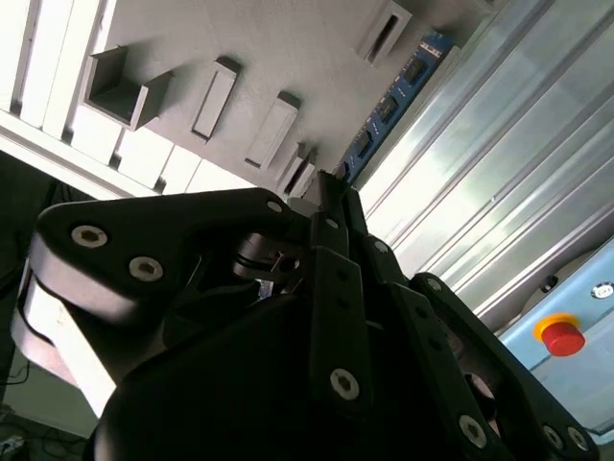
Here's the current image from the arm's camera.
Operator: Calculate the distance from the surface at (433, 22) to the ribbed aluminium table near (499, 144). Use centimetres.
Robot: Looks like 10.3 centimetres.
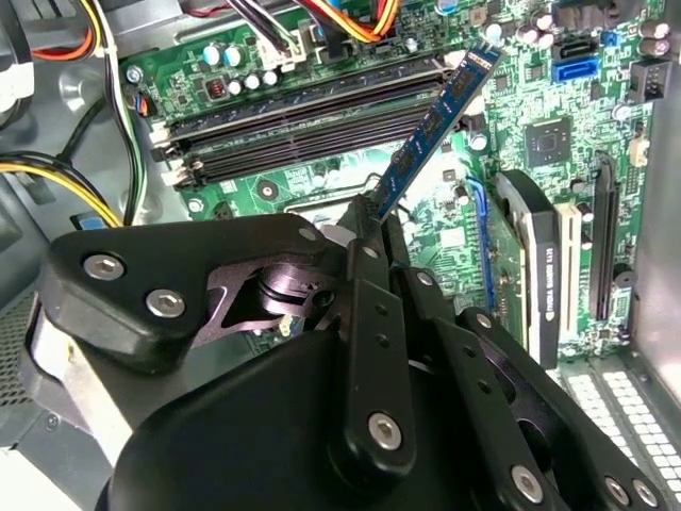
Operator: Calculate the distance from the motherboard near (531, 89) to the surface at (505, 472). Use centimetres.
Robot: Looks like 18.2 centimetres.
